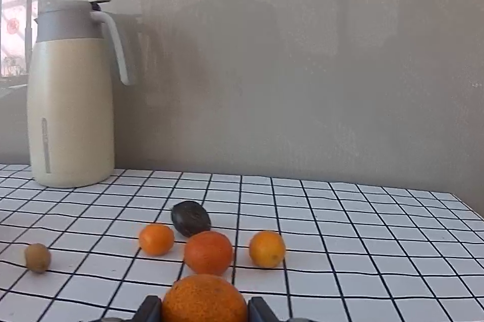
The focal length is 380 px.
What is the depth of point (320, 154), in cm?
59.6
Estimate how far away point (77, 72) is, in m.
0.47
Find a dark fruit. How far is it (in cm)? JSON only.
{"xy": [190, 218], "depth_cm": 38.5}
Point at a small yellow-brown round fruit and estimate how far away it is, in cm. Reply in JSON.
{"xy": [265, 248], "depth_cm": 33.0}
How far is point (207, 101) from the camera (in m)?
0.59
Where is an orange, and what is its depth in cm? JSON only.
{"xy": [204, 314], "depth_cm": 12.9}
